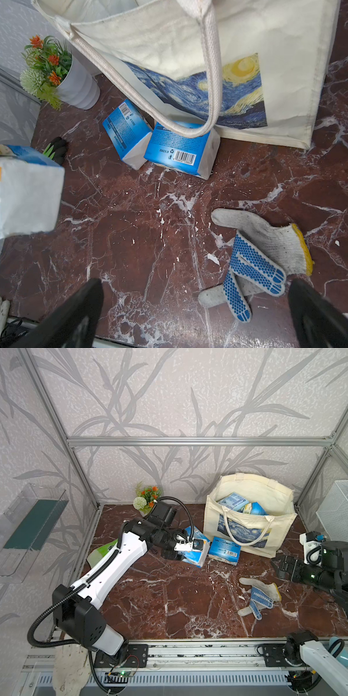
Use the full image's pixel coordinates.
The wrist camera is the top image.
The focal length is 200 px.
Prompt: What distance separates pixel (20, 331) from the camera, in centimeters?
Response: 53.3

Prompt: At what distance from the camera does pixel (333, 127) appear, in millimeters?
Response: 323

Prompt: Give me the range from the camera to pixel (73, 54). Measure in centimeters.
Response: 69.7

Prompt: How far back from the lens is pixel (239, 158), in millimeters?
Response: 392

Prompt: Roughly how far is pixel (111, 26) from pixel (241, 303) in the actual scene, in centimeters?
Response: 38.4

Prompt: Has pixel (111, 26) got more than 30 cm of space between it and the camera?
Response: No.

